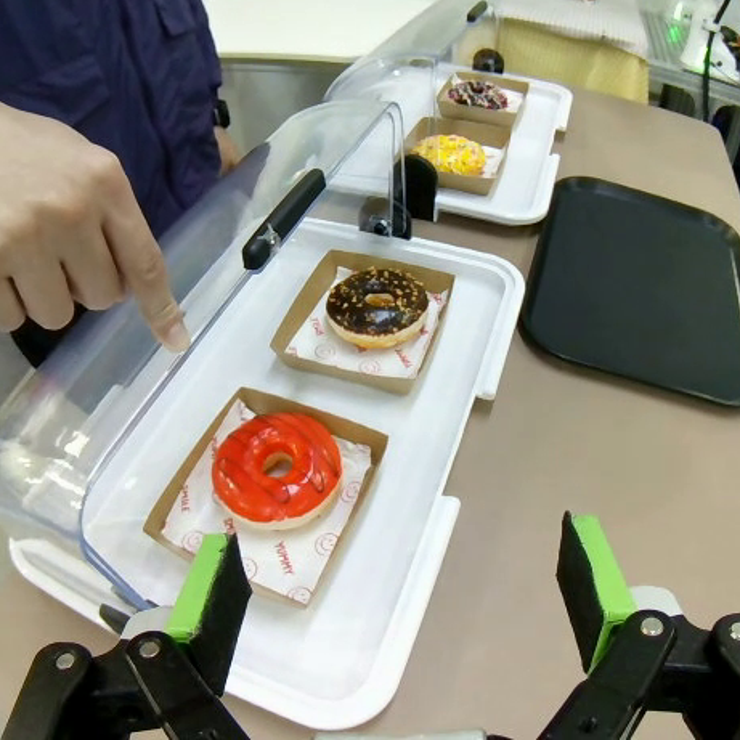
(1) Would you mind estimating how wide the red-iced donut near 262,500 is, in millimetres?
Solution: ~94 mm
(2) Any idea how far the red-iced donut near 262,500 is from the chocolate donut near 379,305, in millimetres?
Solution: ~222 mm
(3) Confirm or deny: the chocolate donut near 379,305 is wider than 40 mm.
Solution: yep
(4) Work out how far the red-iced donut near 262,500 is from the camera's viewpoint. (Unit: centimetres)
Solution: ~39.5 cm
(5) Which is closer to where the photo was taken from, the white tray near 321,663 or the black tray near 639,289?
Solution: the white tray
